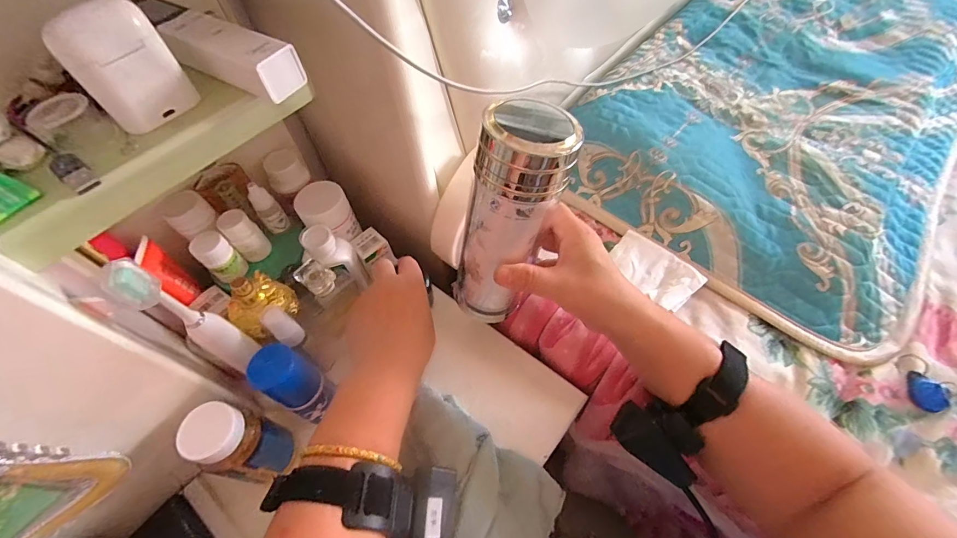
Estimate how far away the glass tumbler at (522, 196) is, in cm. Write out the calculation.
Edge pixels: (544, 102), (462, 308)
Real span: about 16.9 cm
Apparent span = sqrt((544 - 462)^2 + (308 - 102)^2) = 222 px
Focal length: about 400 px
Distance = focal length * real span / apparent span = 400 * 16.9 / 222 = 30.5 cm
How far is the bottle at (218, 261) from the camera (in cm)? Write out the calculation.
Edge pixels: (197, 234), (237, 277)
Real span: about 5.4 cm
Apparent span = sqrt((237 - 197)^2 + (277 - 234)^2) = 59 px
Distance = focal length * real span / apparent span = 400 * 5.4 / 59 = 36.6 cm
